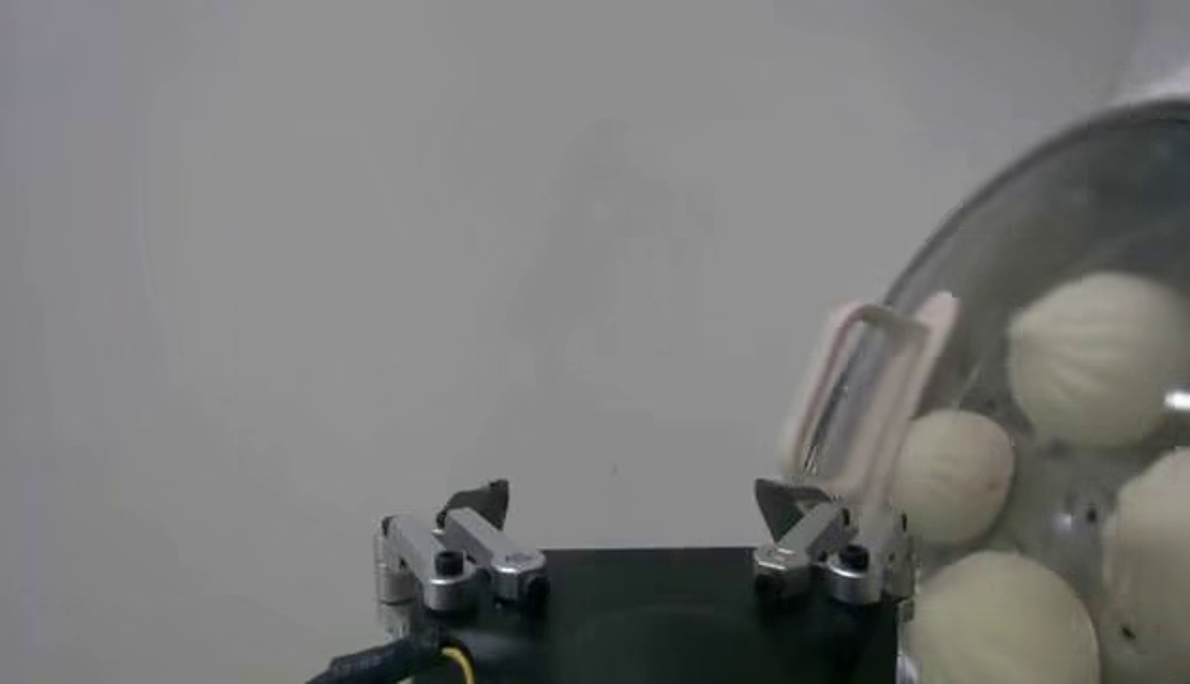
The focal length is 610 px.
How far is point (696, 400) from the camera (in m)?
0.601
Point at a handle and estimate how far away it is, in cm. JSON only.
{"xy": [871, 393], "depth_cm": 38.0}
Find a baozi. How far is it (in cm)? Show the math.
Location: (1096, 352)
Opposite edges: (1097, 274), (1097, 447)
Size in pixels = 447 − 274 = 173 px
Physical size ≈ 7.7 cm
Depth = focal length × physical size ÷ size in pixels = 610 × 7.7 ÷ 173 = 27.2 cm
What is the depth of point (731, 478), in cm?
59.5
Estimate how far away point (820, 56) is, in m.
0.632
